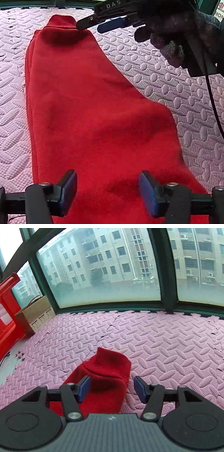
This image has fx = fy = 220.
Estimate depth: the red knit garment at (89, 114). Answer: 253 mm
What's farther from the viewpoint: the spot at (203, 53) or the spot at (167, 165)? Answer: The spot at (203, 53)
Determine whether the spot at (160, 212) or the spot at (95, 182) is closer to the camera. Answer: The spot at (160, 212)
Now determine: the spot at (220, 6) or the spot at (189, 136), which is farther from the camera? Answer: The spot at (220, 6)
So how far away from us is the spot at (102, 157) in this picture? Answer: 211 mm
